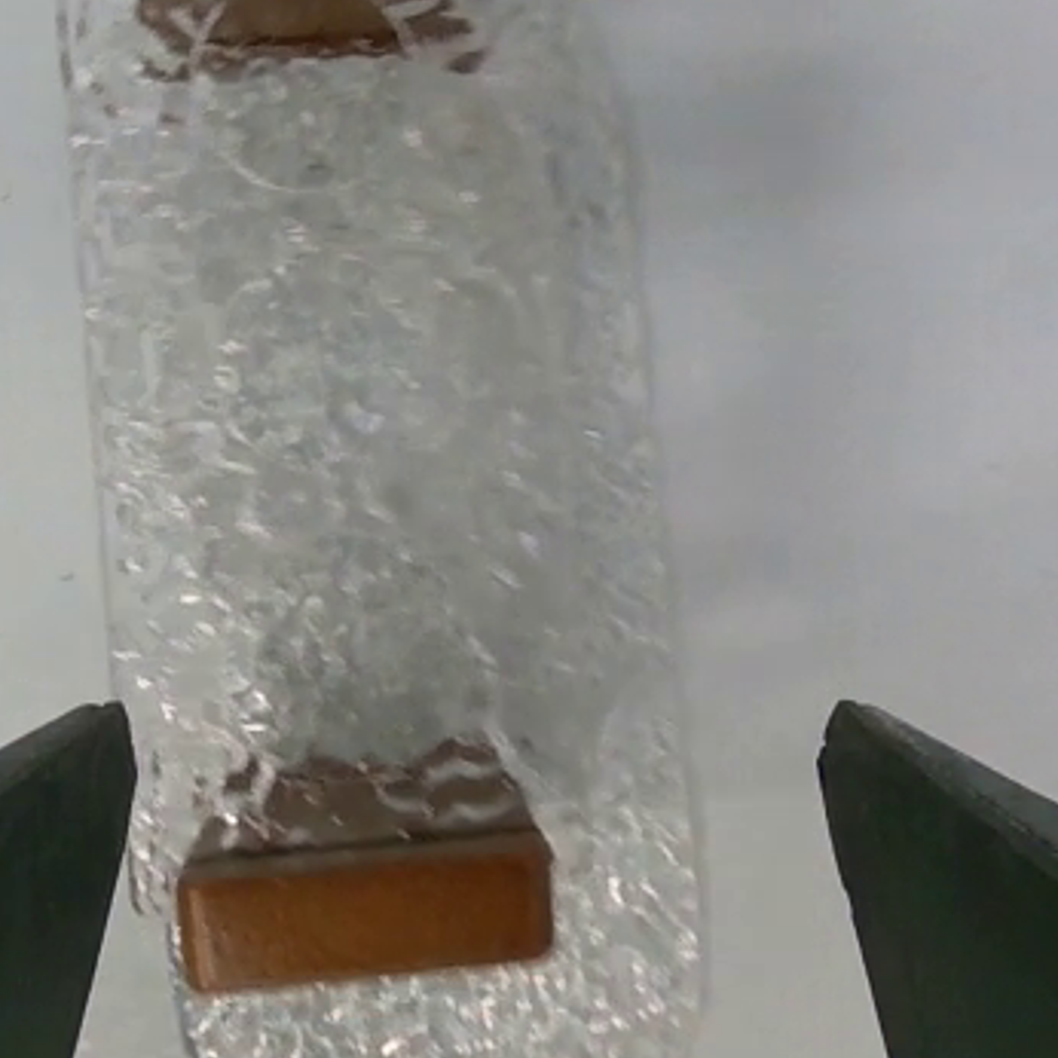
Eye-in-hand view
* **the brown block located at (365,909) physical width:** 3 cm
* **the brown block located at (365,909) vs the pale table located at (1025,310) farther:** the pale table
